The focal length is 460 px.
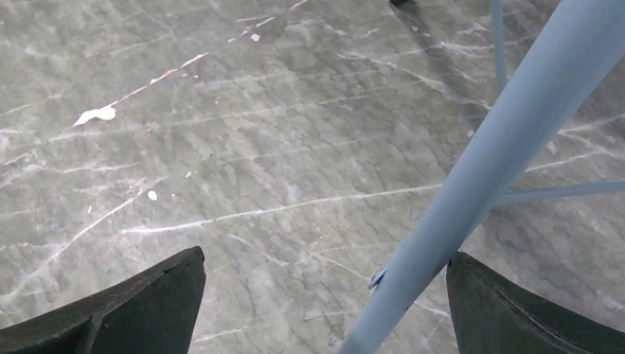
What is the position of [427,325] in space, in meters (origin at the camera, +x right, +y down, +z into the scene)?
(0.071, 0.092, 0.275)

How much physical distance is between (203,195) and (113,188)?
68 millimetres

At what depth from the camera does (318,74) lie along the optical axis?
346 millimetres

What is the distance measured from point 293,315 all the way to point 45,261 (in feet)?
0.589

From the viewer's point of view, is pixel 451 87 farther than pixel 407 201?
Yes

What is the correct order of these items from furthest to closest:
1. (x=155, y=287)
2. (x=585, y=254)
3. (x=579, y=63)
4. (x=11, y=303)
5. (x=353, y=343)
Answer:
(x=11, y=303) → (x=585, y=254) → (x=353, y=343) → (x=155, y=287) → (x=579, y=63)

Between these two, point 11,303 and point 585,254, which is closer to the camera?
point 585,254

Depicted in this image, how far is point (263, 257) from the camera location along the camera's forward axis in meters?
0.304

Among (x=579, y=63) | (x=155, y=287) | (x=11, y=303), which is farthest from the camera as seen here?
(x=11, y=303)

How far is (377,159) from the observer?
1.040 ft

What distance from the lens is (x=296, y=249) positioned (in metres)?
0.303

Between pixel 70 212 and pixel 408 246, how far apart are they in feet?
0.935

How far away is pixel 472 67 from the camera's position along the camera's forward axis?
0.332m

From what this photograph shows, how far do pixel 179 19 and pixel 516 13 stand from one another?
261 millimetres

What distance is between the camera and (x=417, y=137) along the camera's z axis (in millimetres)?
318

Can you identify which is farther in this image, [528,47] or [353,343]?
[528,47]

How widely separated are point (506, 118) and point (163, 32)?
342 mm

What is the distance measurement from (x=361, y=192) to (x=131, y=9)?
0.246 meters

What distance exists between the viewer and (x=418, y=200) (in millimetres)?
303

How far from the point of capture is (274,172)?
32.4 cm

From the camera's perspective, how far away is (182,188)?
0.329m

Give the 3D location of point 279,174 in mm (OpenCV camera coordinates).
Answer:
(-23, -1, 323)

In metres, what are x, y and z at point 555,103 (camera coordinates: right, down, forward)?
(0.046, -0.014, 0.085)
